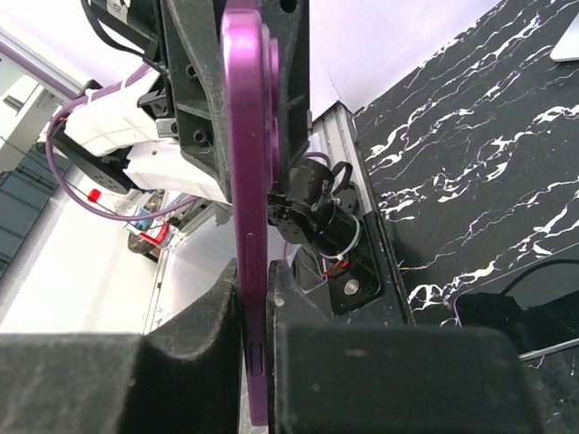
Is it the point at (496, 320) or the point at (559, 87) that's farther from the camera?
point at (559, 87)

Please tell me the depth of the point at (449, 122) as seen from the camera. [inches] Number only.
19.8

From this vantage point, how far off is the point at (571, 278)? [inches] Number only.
12.0

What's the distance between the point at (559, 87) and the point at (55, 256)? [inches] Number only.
84.2

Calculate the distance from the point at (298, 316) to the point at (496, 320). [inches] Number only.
11.9

